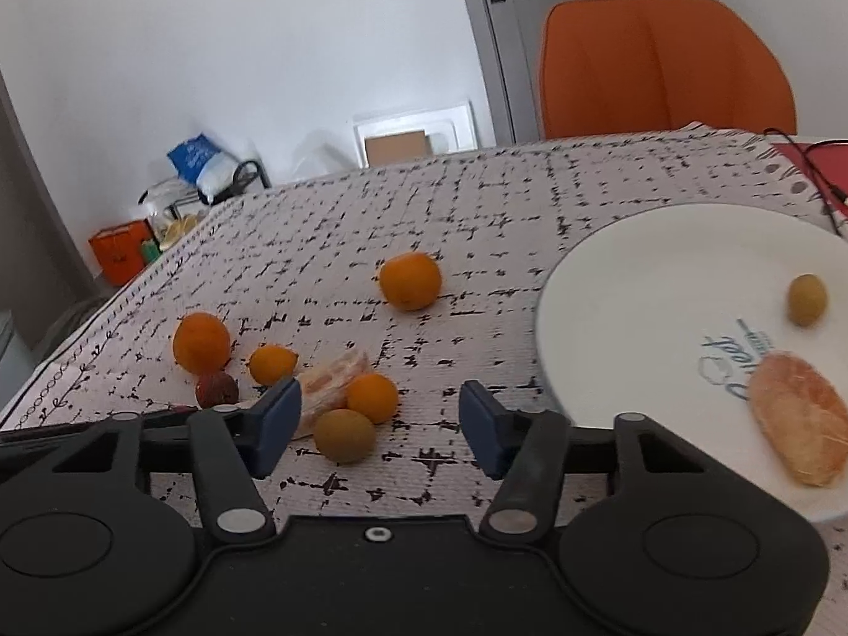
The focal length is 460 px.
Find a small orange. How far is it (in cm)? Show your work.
Position in the image: (408, 278)
Edge pixels: (382, 291), (439, 272)
Span in pixels = sqrt((439 - 382)^2 + (291 - 272)^2) = 60 px
Real span ≈ 3.7 cm
Distance from the camera = focal length * real span / span in pixels = 460 * 3.7 / 60 = 28.4 cm
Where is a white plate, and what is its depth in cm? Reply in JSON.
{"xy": [659, 313], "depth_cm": 20.6}
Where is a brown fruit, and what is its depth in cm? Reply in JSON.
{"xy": [342, 434], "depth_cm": 19.3}
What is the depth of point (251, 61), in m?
1.698
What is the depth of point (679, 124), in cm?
61.9
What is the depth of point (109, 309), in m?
0.420
